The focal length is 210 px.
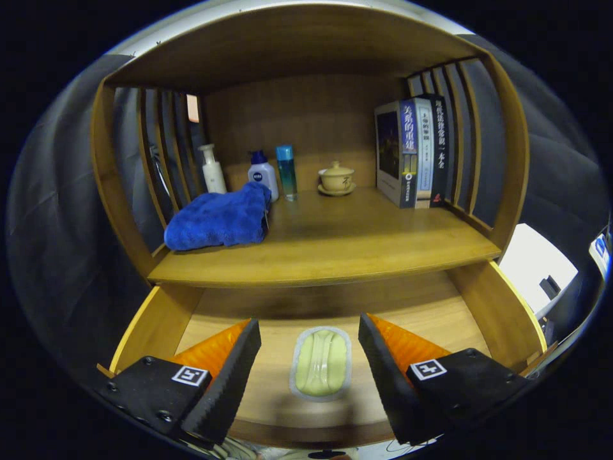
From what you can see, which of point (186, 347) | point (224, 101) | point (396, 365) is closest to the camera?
point (396, 365)

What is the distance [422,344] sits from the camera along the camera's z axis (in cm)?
8.5

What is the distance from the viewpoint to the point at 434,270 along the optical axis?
220mm

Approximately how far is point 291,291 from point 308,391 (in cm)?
21.3

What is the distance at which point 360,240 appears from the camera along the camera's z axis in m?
0.290

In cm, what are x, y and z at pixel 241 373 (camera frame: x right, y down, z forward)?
(-3.5, 8.7, 8.2)

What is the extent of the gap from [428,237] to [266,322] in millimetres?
294

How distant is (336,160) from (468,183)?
0.322 metres

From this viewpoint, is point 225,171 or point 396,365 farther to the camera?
point 225,171

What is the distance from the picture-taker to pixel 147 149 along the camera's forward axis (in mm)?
245

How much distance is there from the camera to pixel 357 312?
30.3cm

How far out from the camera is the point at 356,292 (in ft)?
1.130

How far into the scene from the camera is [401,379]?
0.189 feet

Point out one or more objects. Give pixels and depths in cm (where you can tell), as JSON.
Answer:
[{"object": "folded blue towel", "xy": [218, 219], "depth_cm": 28.3}, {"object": "pale green oval soap dish", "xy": [320, 363], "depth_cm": 21.7}, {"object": "countertop", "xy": [327, 246], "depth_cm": 28.4}, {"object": "wooden drawer", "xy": [487, 307]}, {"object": "teal bottle", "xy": [287, 171], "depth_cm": 44.3}, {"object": "white pump bottle", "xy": [212, 168], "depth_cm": 42.3}]

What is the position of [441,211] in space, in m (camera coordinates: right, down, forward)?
(0.267, -0.044, 0.353)

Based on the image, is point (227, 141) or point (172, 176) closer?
point (172, 176)

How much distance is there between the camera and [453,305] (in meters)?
0.272

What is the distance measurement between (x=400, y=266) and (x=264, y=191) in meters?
0.283
